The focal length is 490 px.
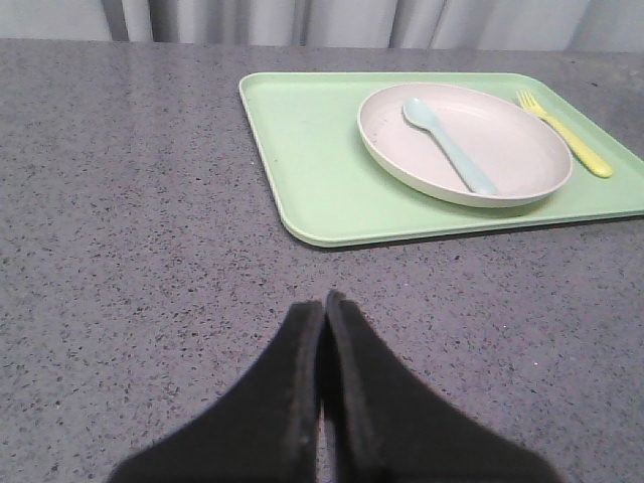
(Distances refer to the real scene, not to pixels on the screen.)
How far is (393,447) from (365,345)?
3.2 cm

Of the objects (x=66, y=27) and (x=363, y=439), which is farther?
(x=66, y=27)

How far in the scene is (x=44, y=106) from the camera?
1.482ft

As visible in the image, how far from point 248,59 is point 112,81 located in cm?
15.7

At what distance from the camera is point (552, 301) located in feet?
1.146

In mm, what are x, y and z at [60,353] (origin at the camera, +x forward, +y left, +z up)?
(271, 143, -73)

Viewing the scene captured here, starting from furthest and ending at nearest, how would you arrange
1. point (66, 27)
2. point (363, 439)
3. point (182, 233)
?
point (66, 27) → point (182, 233) → point (363, 439)

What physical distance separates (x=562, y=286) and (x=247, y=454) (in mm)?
354

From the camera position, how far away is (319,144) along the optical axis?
46.1cm

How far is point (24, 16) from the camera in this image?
1.749 ft

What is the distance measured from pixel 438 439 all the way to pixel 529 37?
31.49 inches

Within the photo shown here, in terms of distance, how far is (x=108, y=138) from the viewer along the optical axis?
0.427 metres

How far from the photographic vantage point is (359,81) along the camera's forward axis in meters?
0.567

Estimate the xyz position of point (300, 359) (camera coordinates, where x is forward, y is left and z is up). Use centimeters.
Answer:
(8.9, 0.4, -2.5)

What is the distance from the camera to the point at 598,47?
0.793m

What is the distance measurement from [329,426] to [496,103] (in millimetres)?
482

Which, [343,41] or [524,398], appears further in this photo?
[343,41]

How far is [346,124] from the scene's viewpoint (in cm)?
49.6

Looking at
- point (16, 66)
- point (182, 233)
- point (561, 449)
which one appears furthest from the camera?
point (16, 66)

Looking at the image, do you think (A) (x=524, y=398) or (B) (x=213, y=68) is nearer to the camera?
(A) (x=524, y=398)

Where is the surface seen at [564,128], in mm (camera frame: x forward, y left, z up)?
(533, -258, 97)

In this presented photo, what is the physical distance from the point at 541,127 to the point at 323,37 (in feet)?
1.024

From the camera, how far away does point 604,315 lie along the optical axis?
13.60 inches
